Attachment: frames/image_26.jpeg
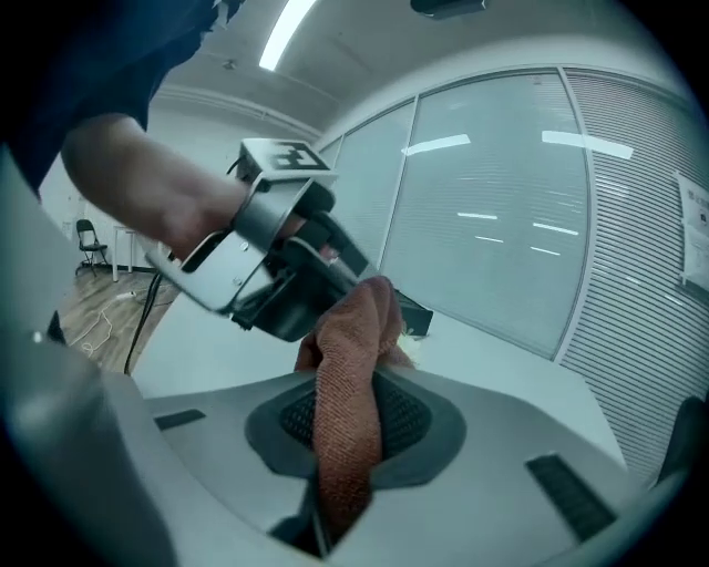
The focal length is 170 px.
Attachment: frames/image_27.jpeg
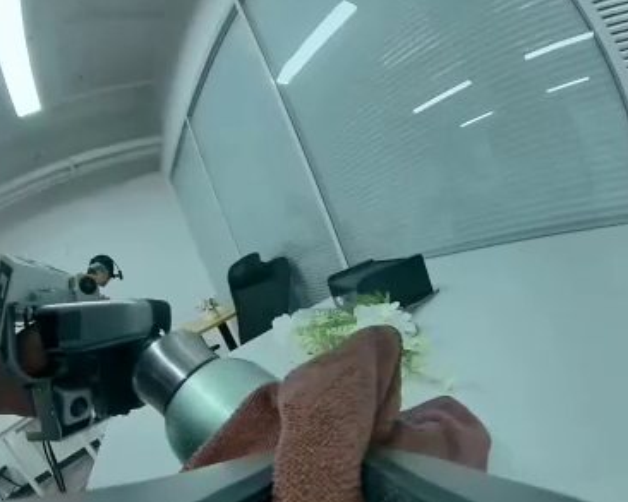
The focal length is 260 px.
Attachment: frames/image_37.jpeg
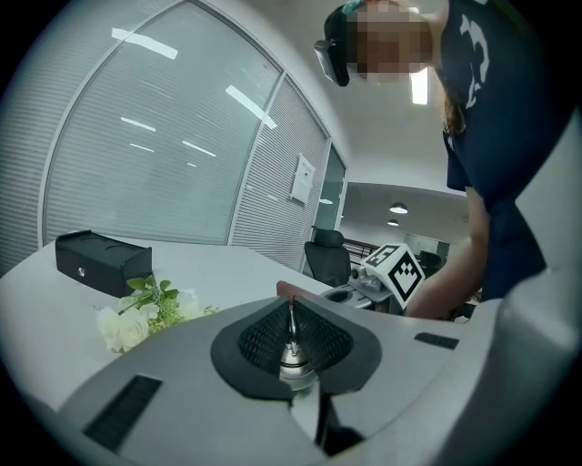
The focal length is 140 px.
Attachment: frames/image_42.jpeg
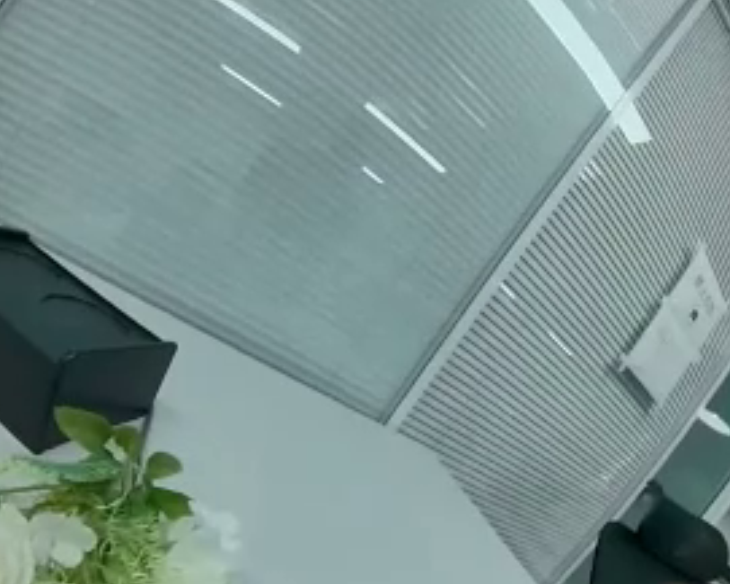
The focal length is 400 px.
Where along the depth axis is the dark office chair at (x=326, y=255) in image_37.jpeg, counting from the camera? 98.9 centimetres
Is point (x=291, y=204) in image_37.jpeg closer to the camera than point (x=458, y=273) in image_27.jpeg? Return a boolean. false
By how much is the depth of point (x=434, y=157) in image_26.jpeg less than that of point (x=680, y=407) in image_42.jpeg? 29.8 centimetres
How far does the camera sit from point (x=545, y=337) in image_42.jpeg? 96.0 centimetres
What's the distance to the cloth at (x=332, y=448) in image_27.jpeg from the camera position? 6.6 centimetres
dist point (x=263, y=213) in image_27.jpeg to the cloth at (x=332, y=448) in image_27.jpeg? 161.3 centimetres
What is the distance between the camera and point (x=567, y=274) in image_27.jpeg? 28.4 centimetres
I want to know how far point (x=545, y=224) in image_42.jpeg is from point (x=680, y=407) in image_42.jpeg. 92.0 centimetres
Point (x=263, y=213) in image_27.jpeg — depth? 162.1 centimetres
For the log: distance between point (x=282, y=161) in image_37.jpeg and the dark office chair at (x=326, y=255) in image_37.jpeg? 87.0 centimetres
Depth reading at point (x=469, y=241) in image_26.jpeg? 73.0 centimetres
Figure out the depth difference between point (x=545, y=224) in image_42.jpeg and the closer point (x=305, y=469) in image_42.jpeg 45.7 centimetres
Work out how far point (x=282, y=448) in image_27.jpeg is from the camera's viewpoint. 6.8 centimetres
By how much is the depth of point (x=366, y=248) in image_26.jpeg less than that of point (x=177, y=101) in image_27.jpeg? 82.3 centimetres
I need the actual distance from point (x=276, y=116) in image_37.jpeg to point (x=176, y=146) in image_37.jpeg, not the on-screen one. 83.9 centimetres
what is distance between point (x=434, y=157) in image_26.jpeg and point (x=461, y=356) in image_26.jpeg 110.7 centimetres
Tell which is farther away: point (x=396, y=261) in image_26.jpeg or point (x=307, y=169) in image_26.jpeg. point (x=396, y=261) in image_26.jpeg
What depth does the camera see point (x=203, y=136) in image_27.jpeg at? 196.0 centimetres
